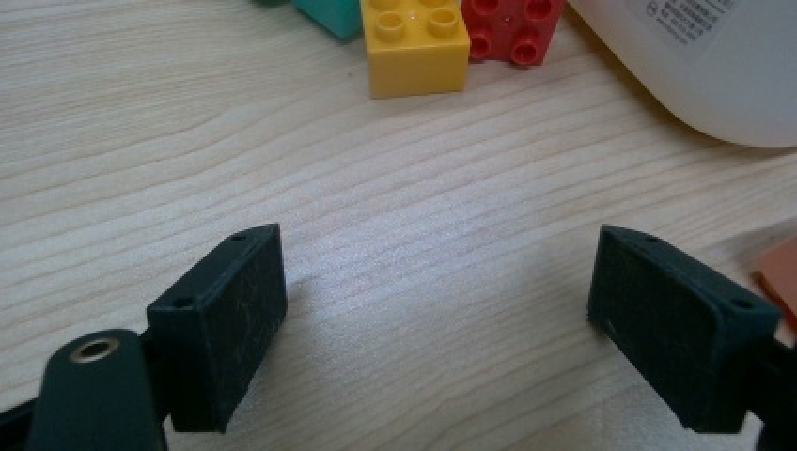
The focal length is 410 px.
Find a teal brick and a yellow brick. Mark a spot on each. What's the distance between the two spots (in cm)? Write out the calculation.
Teal brick: pixel (341, 23), depth ~ 14.3 cm
Yellow brick: pixel (414, 29), depth ~ 12.5 cm
Offset in the image plane ~ 2.7 cm
Depth offset = 14.3 - 12.5 = 1.8 cm
Straight-line distance = sqrt(offset in the image plane**2 + depth offset**2) = sqrt(2.7**2 + 1.8**2) = 3.2 cm
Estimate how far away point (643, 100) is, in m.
0.138
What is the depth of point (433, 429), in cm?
8.9
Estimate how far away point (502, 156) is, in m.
0.126
